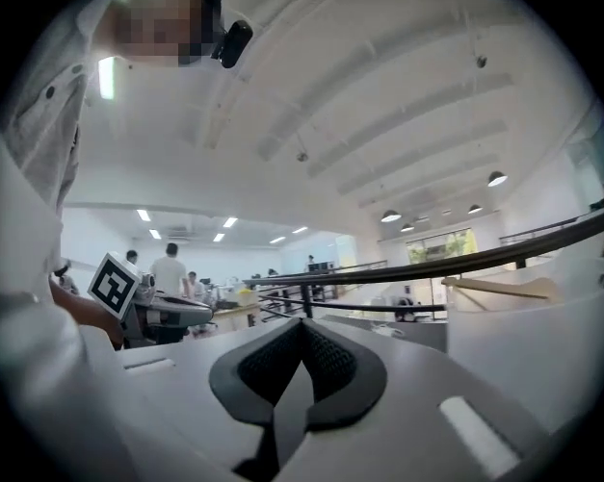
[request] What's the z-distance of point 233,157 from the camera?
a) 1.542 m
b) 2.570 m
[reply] b
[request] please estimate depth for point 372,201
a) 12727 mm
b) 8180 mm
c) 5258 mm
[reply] c
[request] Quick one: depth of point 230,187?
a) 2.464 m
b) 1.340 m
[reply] a
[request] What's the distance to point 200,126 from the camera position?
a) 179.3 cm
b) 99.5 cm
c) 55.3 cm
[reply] a
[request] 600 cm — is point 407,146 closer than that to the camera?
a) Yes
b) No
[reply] a
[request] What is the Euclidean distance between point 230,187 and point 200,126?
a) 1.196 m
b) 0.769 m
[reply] a
